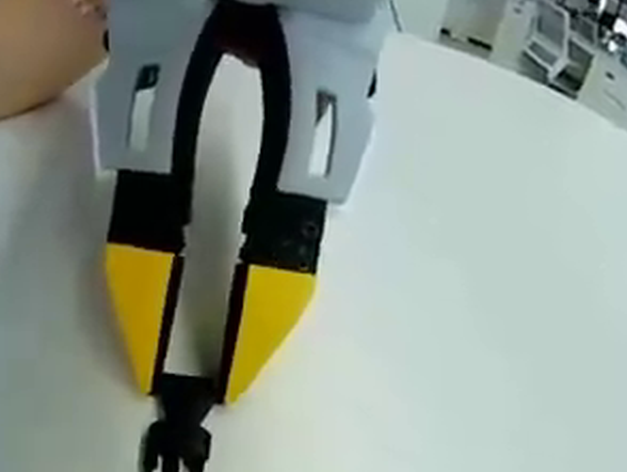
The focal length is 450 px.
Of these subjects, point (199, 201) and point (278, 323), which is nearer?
point (278, 323)

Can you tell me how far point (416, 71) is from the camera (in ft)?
1.571

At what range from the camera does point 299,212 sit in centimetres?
13.3

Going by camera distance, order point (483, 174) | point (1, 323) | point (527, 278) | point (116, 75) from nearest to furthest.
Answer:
1. point (116, 75)
2. point (1, 323)
3. point (527, 278)
4. point (483, 174)

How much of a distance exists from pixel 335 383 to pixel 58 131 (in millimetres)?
223

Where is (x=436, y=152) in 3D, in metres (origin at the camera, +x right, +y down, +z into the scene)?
(0.094, -0.063, 0.327)

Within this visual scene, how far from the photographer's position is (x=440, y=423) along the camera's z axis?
0.527 ft

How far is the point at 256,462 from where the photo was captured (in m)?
0.131

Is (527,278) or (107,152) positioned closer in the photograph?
(107,152)

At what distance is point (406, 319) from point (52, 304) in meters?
0.150

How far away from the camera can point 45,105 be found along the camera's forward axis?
10.53 inches

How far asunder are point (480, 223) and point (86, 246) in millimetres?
227

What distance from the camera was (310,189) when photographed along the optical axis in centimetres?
13.3

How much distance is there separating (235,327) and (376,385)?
0.211 feet

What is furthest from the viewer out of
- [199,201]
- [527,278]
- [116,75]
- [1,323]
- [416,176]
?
[416,176]

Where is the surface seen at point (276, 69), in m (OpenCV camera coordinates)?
(-0.009, -0.053, 0.137)

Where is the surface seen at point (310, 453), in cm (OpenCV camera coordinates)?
(0.2, 7.1, 13.8)

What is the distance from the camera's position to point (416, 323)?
0.195 m

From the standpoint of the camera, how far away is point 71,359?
138 millimetres

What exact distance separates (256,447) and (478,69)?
0.608m

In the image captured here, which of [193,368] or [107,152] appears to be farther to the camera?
[193,368]

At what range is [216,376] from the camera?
0.491ft

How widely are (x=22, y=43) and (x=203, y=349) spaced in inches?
8.13
